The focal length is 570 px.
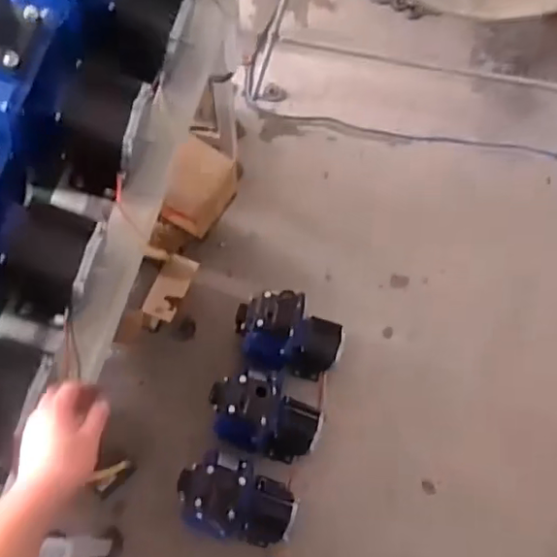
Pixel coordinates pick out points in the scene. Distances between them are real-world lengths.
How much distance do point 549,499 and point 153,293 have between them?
1.162 meters

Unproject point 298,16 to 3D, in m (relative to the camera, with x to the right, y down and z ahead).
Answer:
(0.061, -0.858, 2.089)

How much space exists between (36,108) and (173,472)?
3.201 ft

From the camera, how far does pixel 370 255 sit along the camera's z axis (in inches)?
68.25

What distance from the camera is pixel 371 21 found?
7.117 ft

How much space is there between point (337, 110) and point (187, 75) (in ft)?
3.242

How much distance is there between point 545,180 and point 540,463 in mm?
896

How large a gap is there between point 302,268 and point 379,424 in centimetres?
50.5

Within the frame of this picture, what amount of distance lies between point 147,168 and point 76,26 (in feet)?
0.717

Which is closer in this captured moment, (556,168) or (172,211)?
(172,211)

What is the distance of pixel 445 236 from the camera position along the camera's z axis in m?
1.807

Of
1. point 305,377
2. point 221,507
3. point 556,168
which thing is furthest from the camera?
point 556,168

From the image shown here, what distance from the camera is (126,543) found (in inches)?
55.25

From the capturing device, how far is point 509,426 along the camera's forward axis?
154.2 cm

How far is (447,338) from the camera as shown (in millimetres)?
1665

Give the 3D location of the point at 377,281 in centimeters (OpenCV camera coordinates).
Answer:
(29.2, 2.4, 172.0)

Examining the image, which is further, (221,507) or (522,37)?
(522,37)

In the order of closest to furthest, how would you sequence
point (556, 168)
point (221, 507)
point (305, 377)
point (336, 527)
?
point (221, 507) → point (336, 527) → point (305, 377) → point (556, 168)

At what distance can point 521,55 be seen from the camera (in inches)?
81.12

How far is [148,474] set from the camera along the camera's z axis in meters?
1.446

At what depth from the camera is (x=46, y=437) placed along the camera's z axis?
0.585 metres

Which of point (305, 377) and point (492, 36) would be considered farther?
point (492, 36)

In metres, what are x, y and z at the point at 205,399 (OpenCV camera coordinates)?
(-0.205, 0.343, 1.544)
